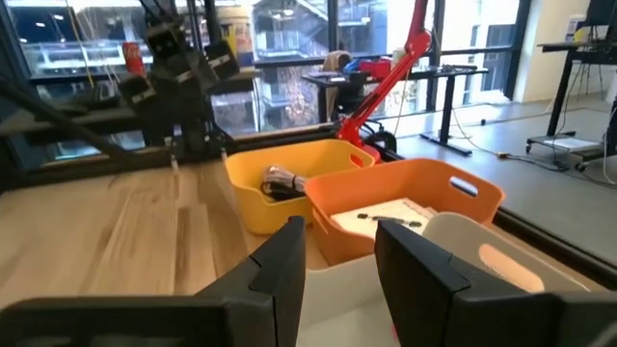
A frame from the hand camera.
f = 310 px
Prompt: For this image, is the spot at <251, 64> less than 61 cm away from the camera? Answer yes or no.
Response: No

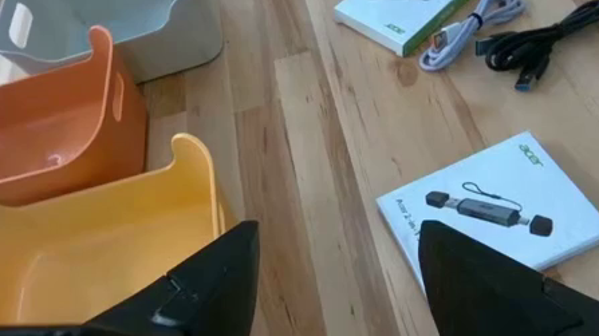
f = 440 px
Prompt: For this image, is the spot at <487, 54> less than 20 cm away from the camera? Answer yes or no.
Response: No

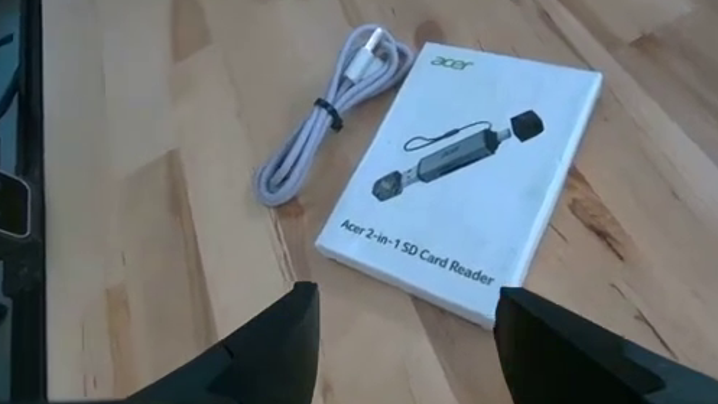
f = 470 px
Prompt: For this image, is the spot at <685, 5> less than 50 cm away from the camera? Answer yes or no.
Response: Yes

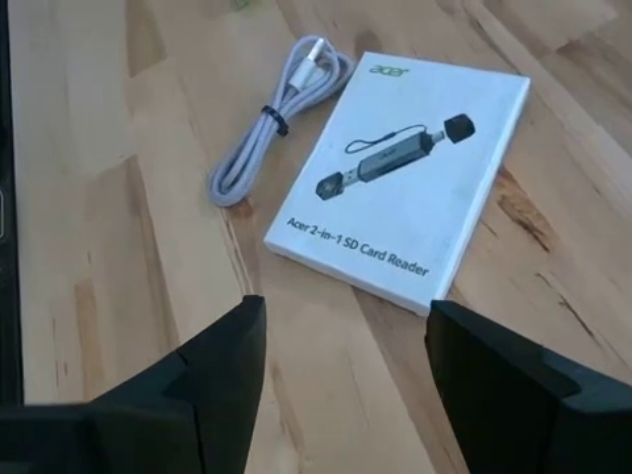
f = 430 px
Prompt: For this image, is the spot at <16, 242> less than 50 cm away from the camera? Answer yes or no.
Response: Yes

